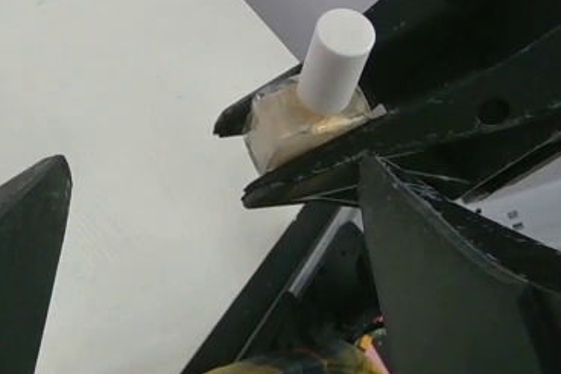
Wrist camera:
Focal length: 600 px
Prompt: Quick check: is the bottle more than 2 cm off the gripper's aim line?
Response: yep

Prompt: Is it more than 2.2 cm in a straight line from the gripper's fingertips to the white cap located at [344, 37]?
Response: yep

